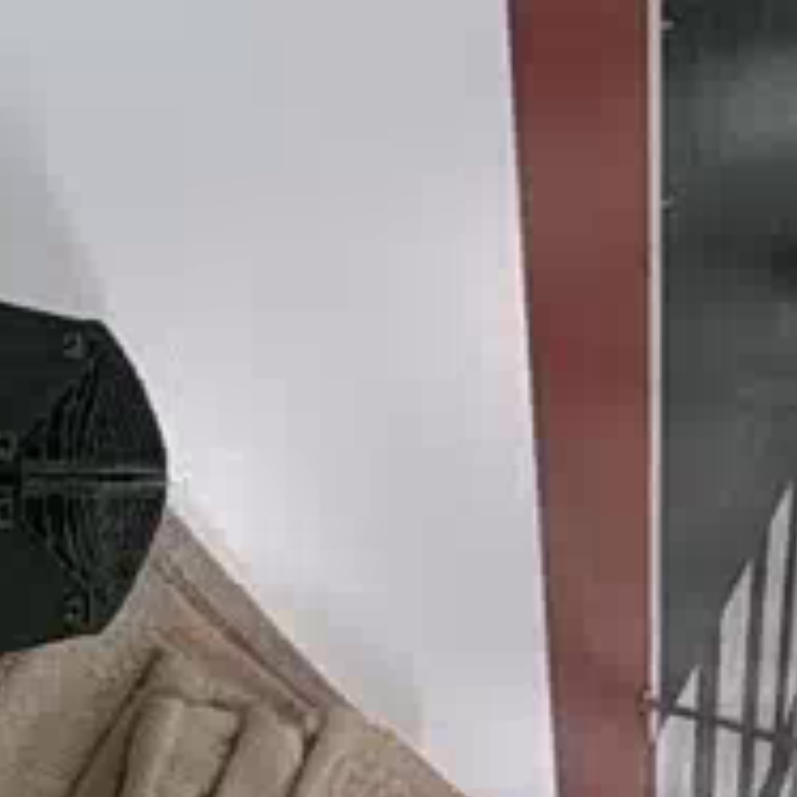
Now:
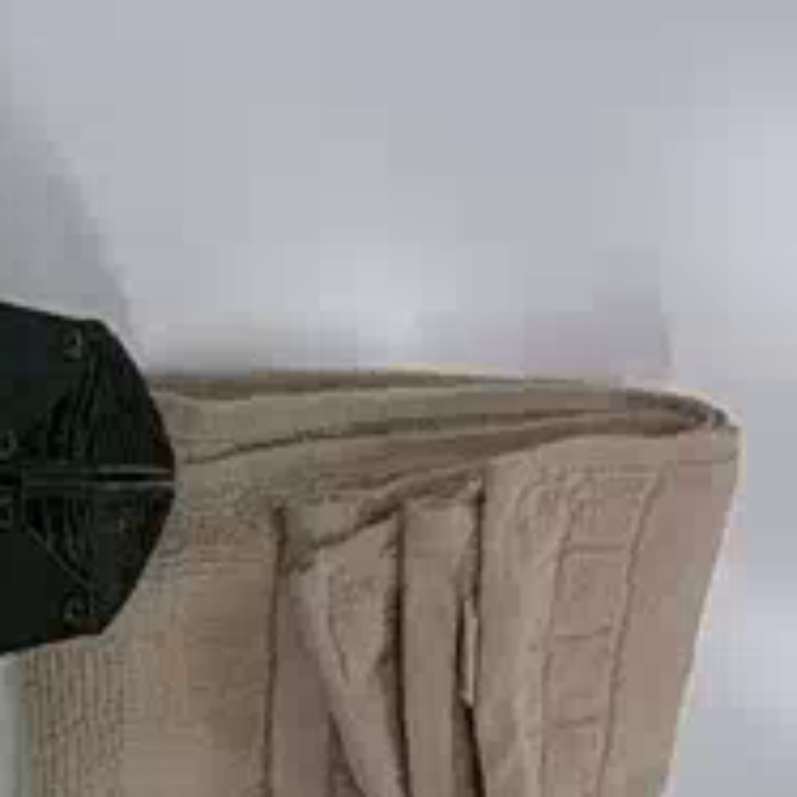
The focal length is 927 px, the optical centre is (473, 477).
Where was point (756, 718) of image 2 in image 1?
out of view
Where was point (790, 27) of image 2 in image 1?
[453, 263]
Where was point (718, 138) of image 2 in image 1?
[377, 388]
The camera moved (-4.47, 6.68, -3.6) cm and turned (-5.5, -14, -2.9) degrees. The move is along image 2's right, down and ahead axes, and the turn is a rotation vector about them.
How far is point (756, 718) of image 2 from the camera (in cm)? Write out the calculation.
In image 1: out of view, so can't triangulate
Depth ≈ 51.0 cm
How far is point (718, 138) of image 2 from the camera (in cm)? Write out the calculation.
In image 1: (377, 388)
Lens distortion: small
With the camera's turn undone = (377, 388) rotated by (5.5, 14, 2.9) degrees = (612, 297)
Parallax in y = 297 - 138 = 159 px
Pixels from centre = 297 - 477 = -180 px
Depth = (focal length * move down - pixels from centre * move ahead) / parallax = (927 * 6.68 - (-180) * (-3.6)) / 159 = (6192.36 - 648) / 159 = 5544.36 / 159 = 34.9 cm
